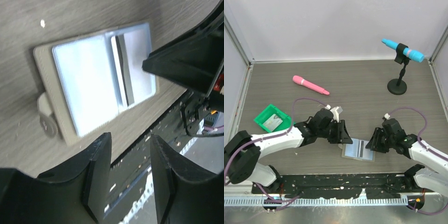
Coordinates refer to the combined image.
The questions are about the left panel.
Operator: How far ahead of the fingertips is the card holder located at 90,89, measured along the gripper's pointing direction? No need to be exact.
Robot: Around 0.07 m.
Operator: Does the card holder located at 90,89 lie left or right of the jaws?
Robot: Left.
